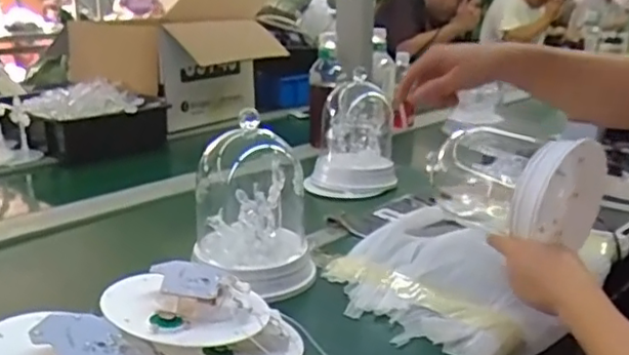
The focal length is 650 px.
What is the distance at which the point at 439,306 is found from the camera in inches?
27.73

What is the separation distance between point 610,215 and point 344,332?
0.548 meters

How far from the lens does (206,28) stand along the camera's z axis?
146.4cm

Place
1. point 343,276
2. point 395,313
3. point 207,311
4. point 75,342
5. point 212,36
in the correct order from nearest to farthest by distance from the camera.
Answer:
1. point 75,342
2. point 207,311
3. point 395,313
4. point 343,276
5. point 212,36

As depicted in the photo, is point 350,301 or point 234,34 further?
point 234,34

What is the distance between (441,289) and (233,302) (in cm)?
26.4

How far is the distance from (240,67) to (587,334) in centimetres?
115.2

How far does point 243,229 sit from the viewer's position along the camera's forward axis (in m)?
0.731

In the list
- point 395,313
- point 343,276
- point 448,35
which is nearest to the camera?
point 395,313

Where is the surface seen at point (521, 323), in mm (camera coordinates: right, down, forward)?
(218, 153, 680)

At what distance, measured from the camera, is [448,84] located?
73.1 cm

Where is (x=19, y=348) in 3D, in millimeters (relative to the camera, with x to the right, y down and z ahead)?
(-231, 134, 506)

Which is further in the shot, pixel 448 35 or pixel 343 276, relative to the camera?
pixel 448 35

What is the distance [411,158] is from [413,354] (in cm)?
95.4

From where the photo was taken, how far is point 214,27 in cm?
147.1

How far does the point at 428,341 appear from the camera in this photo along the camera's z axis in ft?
2.089

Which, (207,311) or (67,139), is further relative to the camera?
(67,139)

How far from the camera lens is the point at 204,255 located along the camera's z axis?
0.754 m

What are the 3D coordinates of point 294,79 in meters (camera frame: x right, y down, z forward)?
(-0.052, -0.255, 1.688)

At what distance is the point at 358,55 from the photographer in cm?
140.3

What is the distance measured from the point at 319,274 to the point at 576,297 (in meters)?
0.305

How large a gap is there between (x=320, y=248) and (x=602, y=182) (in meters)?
0.461

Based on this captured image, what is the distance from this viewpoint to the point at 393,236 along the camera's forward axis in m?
0.826
